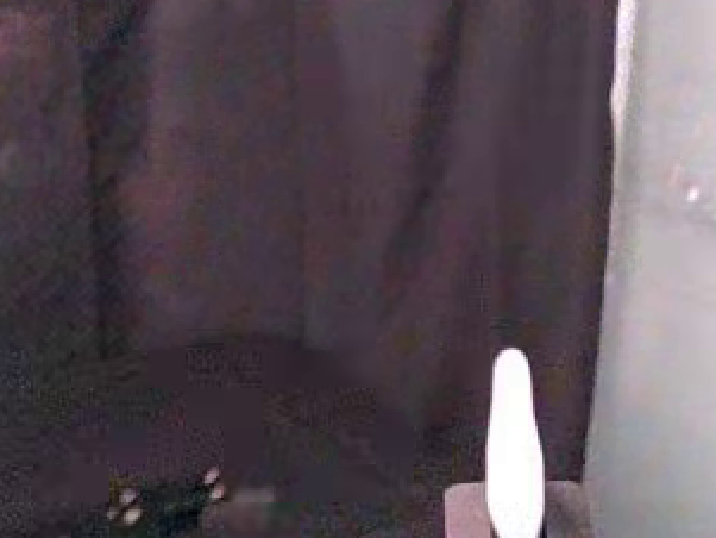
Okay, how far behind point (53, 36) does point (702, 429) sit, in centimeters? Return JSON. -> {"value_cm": 18.1}
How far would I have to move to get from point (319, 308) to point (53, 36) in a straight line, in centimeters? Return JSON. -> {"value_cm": 33.9}
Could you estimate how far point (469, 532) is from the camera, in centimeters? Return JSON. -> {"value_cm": 14.1}
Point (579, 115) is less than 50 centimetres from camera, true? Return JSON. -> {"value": false}
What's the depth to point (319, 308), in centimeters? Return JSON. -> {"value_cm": 89.5}
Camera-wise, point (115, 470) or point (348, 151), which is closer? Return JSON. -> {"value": "point (115, 470)"}
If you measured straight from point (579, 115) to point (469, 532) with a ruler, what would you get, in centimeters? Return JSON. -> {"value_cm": 77.0}
